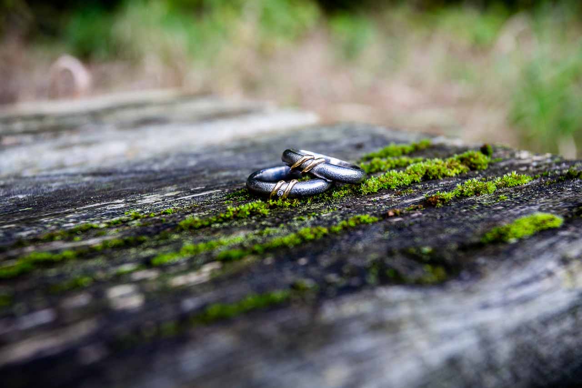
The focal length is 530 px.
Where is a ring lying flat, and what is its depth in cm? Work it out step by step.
Pixel: (283, 187)
Edges: (247, 180), (330, 187)
Size in pixels = sqrt((330 - 247)^2 + (187 - 180)^2) = 83 px
Actual size: about 2.2 cm
Distance from the camera = focal length * actual size / size in pixels = 530 * 2.2 / 83 = 14.0 cm
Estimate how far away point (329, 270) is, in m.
0.099
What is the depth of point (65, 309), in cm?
9.0
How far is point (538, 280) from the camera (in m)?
0.096
